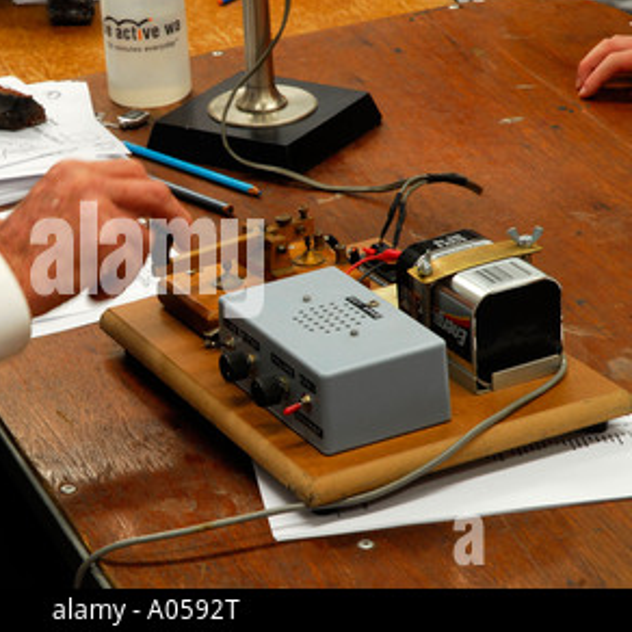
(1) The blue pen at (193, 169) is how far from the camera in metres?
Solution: 1.68
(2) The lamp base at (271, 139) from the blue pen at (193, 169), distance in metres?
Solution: 0.08
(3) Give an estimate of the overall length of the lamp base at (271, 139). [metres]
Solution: 0.22
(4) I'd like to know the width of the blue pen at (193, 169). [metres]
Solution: 0.01
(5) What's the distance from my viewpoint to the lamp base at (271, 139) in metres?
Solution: 1.67
